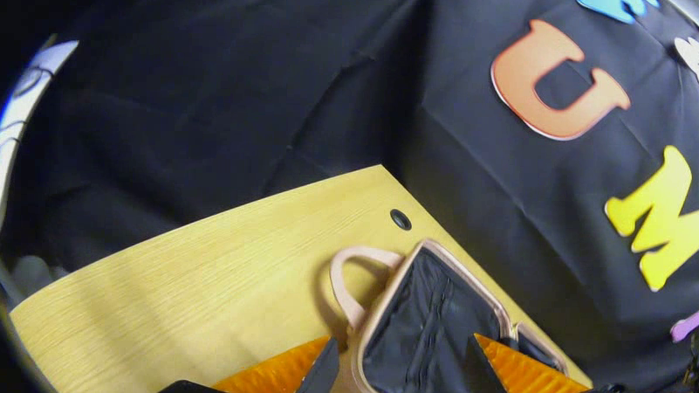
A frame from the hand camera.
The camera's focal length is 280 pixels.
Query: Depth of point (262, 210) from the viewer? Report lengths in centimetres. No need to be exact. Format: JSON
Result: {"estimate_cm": 32}
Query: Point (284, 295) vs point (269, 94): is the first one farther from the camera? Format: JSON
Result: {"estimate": false}
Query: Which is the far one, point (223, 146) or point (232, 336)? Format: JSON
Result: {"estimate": "point (223, 146)"}
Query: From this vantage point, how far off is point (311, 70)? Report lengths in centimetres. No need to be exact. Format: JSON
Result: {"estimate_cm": 58}
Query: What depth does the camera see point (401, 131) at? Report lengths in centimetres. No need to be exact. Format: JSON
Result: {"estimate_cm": 61}
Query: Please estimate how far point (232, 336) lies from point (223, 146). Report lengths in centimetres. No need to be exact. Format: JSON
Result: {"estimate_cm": 56}
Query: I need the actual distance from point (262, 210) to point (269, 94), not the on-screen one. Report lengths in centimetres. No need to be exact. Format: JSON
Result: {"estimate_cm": 40}
